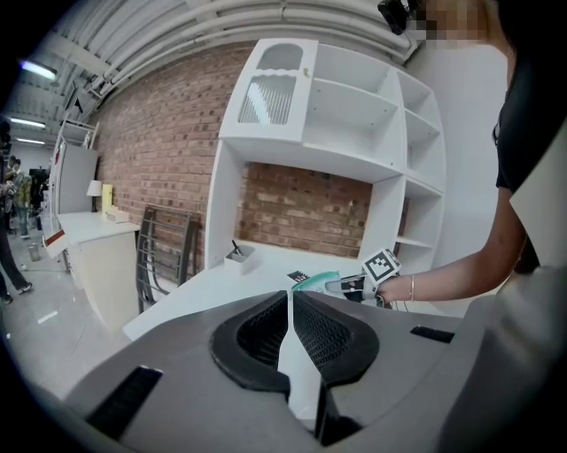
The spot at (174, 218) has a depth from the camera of 77.2 centimetres.
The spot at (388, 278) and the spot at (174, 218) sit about 115.1 centimetres from each other.
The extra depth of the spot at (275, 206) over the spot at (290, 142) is 34.1 centimetres.
